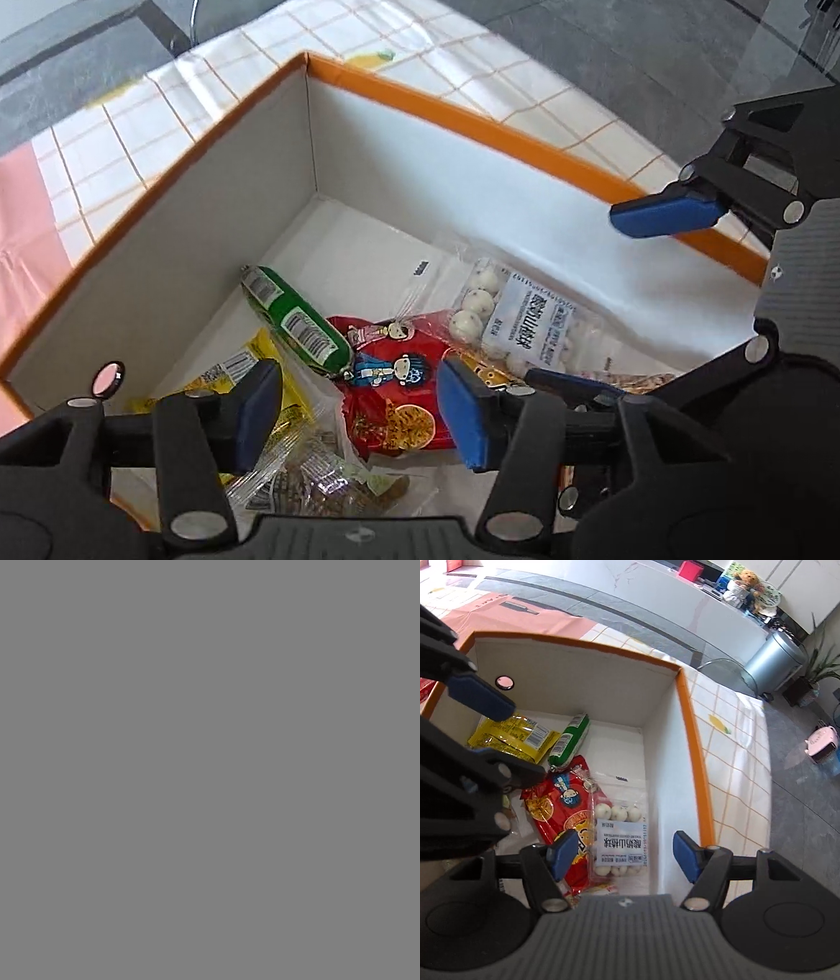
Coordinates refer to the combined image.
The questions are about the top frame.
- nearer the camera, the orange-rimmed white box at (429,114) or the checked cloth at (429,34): the orange-rimmed white box
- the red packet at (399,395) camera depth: 24.2 centimeters
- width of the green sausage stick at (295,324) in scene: 2.7 centimeters
